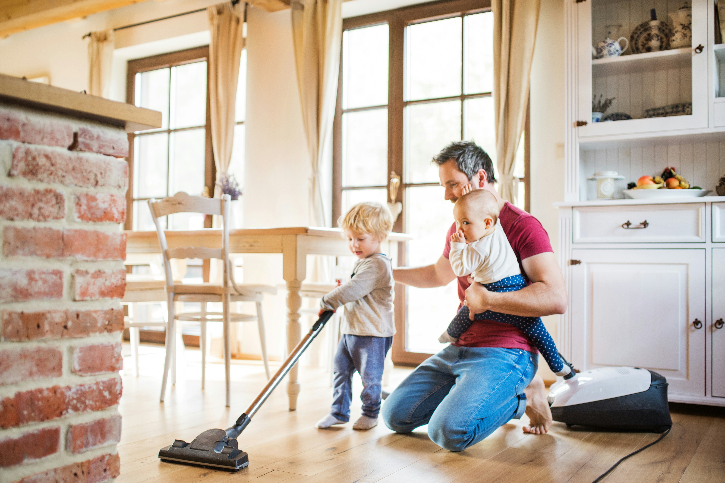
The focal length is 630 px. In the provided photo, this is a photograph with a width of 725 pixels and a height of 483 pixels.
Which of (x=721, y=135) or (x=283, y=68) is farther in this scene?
(x=283, y=68)

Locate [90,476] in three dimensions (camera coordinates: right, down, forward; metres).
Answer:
(-0.41, 0.36, 0.96)

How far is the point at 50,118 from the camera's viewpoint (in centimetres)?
93

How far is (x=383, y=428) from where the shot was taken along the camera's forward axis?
230 cm

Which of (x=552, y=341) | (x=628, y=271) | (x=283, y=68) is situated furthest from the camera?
(x=283, y=68)

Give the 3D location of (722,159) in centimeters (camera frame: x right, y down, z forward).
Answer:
(167, -38, 296)

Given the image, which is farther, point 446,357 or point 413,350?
point 413,350

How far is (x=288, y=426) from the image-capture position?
2288 mm

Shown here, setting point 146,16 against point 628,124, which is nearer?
point 628,124

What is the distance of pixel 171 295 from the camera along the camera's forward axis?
111 inches

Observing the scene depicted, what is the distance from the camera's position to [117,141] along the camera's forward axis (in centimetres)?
102

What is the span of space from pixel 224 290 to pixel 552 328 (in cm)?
169

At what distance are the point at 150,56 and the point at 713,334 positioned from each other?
4.37 m

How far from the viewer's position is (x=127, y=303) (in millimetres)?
3370

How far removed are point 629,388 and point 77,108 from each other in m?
1.97

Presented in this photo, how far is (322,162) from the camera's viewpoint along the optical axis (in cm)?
396

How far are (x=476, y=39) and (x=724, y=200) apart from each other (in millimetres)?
1735

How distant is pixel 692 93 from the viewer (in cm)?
275

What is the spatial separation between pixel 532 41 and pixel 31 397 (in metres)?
3.00

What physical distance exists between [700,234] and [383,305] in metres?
1.33

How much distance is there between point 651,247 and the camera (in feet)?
8.72

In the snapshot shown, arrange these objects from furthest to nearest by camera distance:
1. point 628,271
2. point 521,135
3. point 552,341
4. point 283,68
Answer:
point 283,68 > point 521,135 > point 628,271 > point 552,341

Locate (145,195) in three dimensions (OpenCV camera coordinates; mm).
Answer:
(-1722, -367, 5024)
